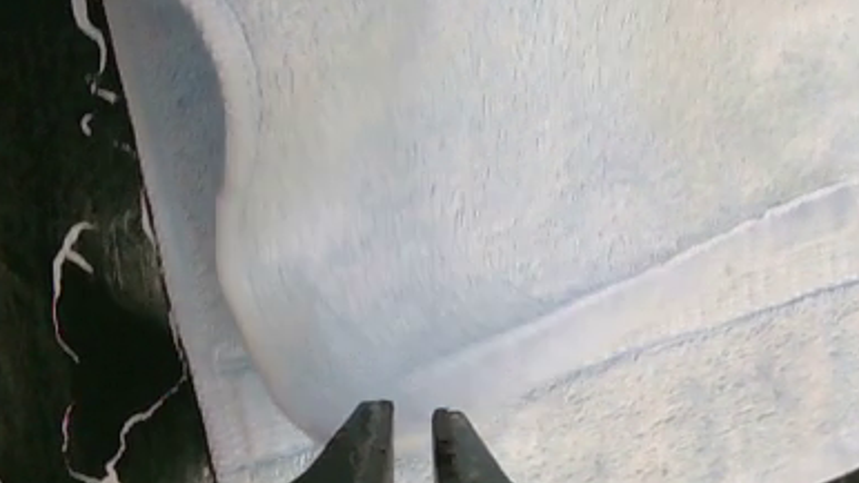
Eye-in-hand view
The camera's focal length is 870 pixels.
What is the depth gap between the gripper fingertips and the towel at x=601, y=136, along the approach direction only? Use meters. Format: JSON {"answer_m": 0.091}
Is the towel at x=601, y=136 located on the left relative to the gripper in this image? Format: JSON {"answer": false}
